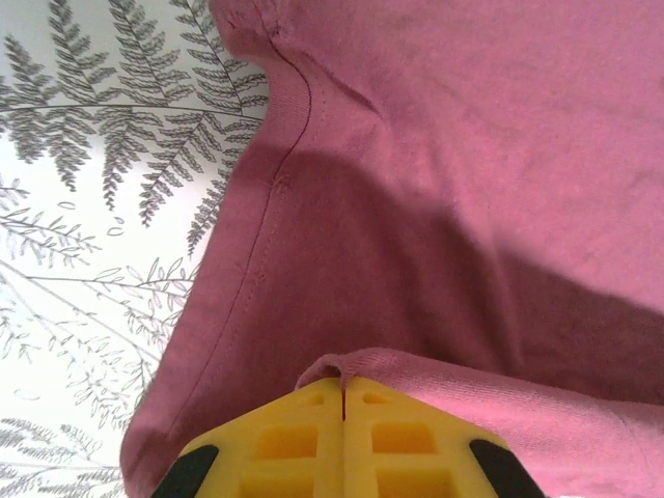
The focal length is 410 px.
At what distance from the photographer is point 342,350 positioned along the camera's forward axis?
0.174 m

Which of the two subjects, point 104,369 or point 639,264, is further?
point 639,264

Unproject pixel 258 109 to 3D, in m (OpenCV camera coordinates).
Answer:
(-0.028, -0.051, 0.145)

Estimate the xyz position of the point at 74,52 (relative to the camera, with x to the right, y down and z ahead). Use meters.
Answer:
(-0.083, -0.063, 0.127)

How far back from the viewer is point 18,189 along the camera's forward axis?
131 millimetres

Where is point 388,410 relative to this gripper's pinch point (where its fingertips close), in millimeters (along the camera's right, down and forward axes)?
(8, -4, -19)

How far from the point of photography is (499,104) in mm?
170

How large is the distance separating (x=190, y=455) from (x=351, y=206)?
0.115 m

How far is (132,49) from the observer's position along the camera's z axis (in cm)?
13.1

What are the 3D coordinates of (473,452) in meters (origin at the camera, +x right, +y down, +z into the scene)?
(0.021, 0.031, 0.061)

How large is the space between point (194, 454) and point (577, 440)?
0.139 m

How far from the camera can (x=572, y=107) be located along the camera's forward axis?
180mm

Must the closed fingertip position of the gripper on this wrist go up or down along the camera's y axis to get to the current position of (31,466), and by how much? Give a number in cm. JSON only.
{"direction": "down", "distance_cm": 4.8}

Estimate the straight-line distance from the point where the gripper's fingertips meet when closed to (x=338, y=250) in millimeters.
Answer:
79

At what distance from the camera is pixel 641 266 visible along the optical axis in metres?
0.211

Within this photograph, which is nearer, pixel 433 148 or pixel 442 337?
pixel 433 148

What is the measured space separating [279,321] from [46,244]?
87 mm

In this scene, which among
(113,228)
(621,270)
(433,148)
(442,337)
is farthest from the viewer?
(621,270)

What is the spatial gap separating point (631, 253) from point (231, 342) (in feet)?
0.665

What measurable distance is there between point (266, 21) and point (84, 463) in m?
0.178

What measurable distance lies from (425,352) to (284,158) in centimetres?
10.7

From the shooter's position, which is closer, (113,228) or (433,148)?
(113,228)

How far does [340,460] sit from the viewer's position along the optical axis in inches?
2.39

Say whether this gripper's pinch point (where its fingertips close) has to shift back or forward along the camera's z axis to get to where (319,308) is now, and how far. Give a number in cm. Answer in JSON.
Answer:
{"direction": "forward", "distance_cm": 7.4}

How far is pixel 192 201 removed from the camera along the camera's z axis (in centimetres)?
14.6

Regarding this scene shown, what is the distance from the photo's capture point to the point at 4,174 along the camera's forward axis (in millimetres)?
129

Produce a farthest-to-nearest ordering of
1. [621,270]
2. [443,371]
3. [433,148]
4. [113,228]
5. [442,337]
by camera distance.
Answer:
[621,270], [442,337], [433,148], [113,228], [443,371]
